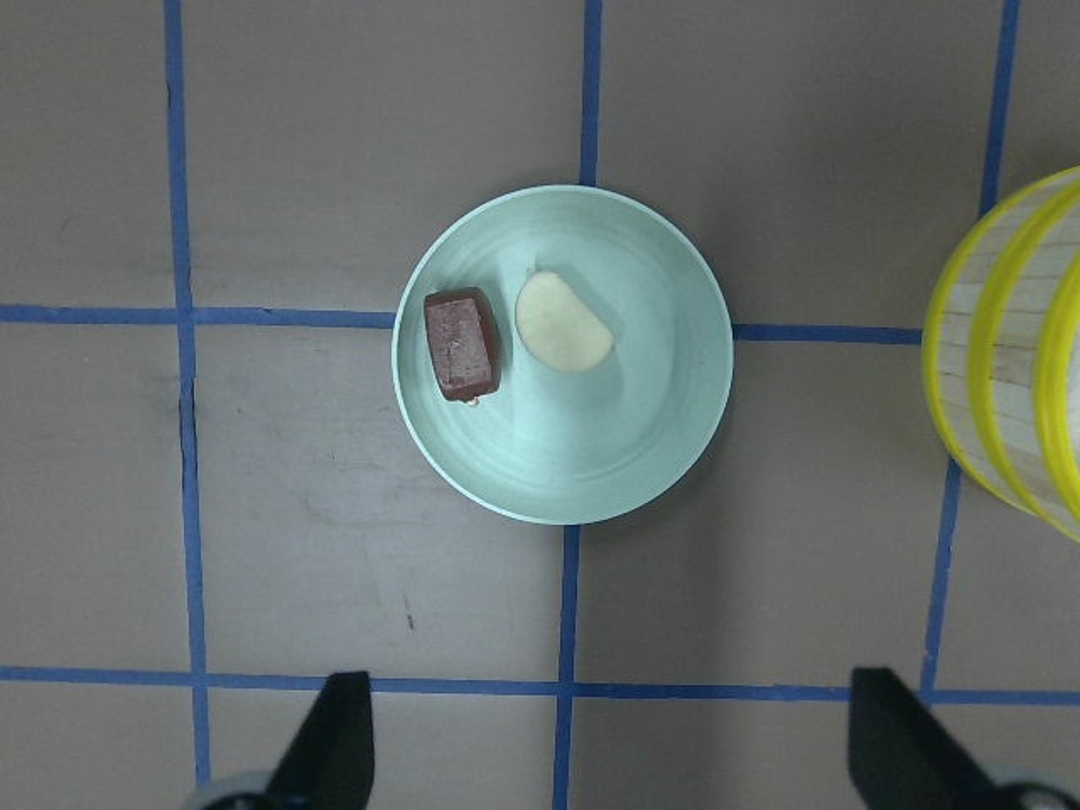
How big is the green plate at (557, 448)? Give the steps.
True size: about 19.9 cm
Opposite edges: (392, 355), (731, 355)
Size in pixels = 731 - 392 = 339 px
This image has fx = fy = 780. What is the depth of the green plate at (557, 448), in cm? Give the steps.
Distance = focal length * true size / size in pixels = 780 * 19.9 / 339 = 45.8 cm
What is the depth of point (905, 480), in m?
0.494
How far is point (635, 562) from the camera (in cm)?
50.2
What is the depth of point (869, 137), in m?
0.462
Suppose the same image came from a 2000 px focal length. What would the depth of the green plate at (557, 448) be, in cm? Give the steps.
Distance = focal length * true size / size in pixels = 2000 * 19.9 / 339 = 117.4 cm
